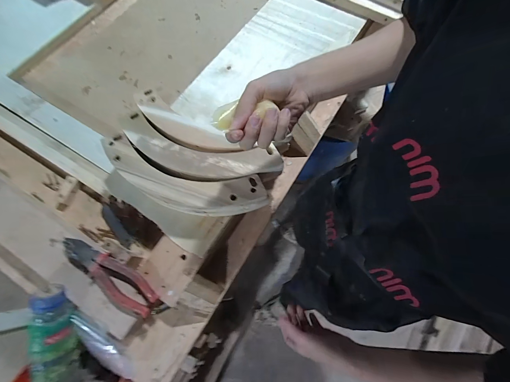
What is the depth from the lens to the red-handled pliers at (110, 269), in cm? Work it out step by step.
Opposite edges: (65, 237), (147, 317)
Real span across the line of sight ≈ 18.2 cm
Apparent span = √((147 - 65)² + (317 - 237)²) = 115 px
Focal length ≈ 240 px
Distance from the camera = focal length · real span / apparent span = 240 · 18.2 / 115 = 38.0 cm
